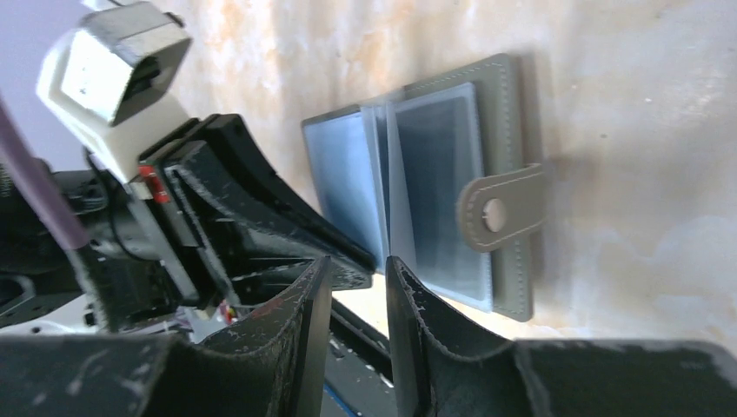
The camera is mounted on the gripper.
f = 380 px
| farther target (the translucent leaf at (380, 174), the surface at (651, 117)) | translucent leaf at (380, 174) |
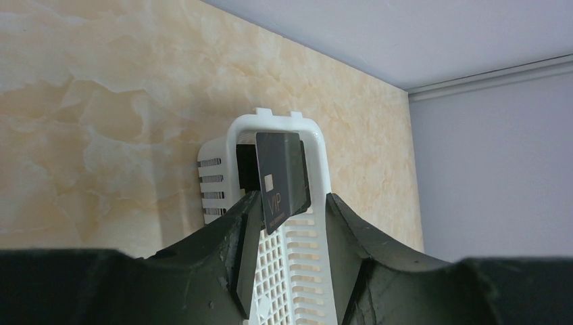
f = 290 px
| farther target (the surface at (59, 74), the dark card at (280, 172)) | dark card at (280, 172) |
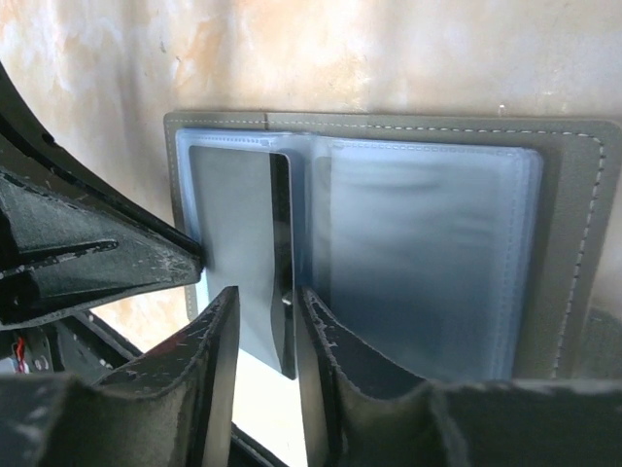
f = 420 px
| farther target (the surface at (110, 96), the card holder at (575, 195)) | surface at (110, 96) |
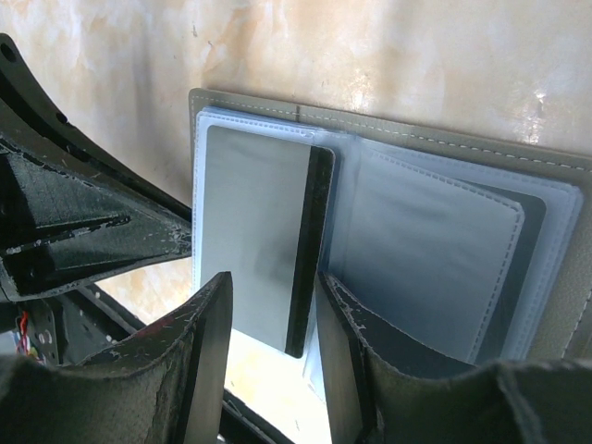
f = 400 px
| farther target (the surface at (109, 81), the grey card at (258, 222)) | surface at (109, 81) |
